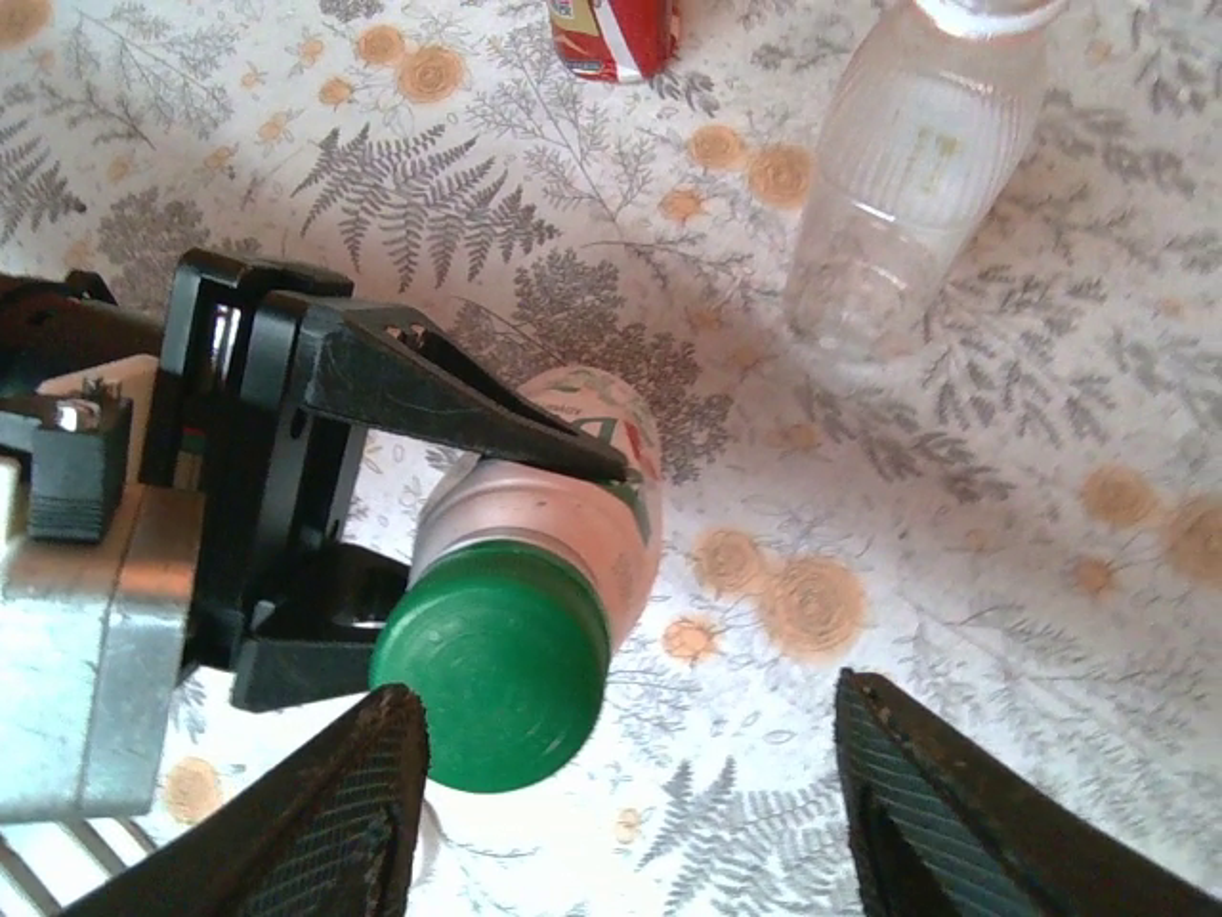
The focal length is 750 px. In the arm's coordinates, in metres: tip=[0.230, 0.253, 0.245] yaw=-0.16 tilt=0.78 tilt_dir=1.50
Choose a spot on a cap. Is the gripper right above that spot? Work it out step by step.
Cap: at (495, 661)
Going straight down, the gripper lands at: (680, 707)
Gap right in the picture ≈ -0.022 m
Gap up in the picture ≈ 0.008 m
Picture right, in the arm's axes = (cos(yaw), sin(yaw)) = (cos(-0.16), sin(-0.16)) = (0.987, -0.159)
Picture up, in the arm's axes = (-sin(yaw), cos(yaw)) = (0.159, 0.987)
Move = gap right × picture right + gap up × picture up = -0.022 × (0.987, -0.159) + 0.008 × (0.159, 0.987) = (-0.020, 0.011) m
Target = tip + move = (0.230, 0.253) + (-0.020, 0.011) = (0.210, 0.264) m
Length of the move = √((-0.020)² + 0.011²) = 0.023 m
Lined up (within 0.02 m)? 0.023 ≥ 0.02, so no
